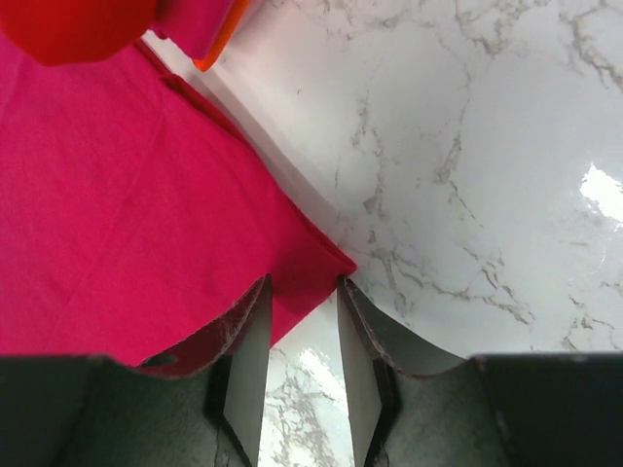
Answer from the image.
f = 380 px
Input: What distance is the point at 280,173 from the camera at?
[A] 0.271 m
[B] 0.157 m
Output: B
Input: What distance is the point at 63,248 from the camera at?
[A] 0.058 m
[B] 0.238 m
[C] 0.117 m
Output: B
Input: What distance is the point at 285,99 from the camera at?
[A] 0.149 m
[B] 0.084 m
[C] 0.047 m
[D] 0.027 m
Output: A
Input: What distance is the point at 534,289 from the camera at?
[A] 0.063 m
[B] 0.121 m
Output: B
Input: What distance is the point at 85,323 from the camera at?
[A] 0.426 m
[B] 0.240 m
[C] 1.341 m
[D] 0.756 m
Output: B
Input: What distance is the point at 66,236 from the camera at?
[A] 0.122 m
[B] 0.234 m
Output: B
